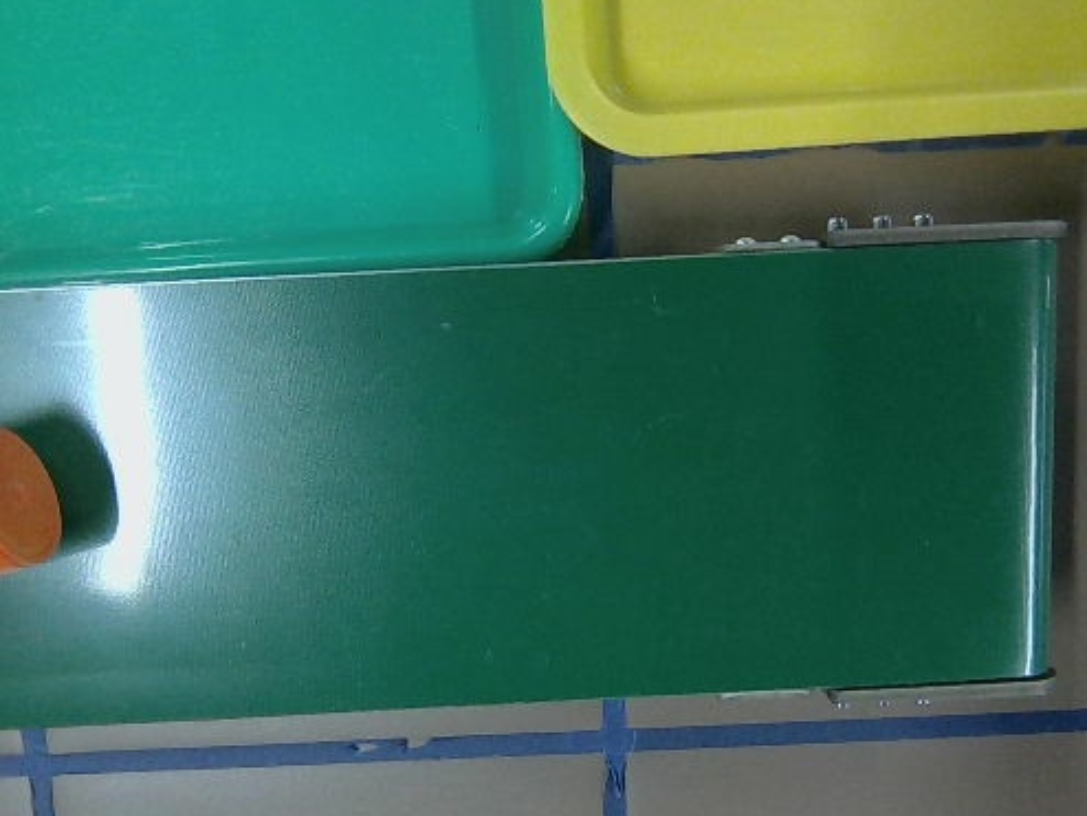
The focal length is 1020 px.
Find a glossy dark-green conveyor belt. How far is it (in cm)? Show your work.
Position in the image: (711, 473)
Edges: (63, 505), (1048, 458)
Apparent size = √((1048 − 63)² + (505 − 458)²) = 986 px
Real size ≈ 33.3 cm
Depth = focal length × real size / apparent size = 1020 × 33.3 / 986 = 34.4 cm
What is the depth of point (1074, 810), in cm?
44.0
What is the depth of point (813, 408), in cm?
34.1
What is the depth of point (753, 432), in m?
0.342
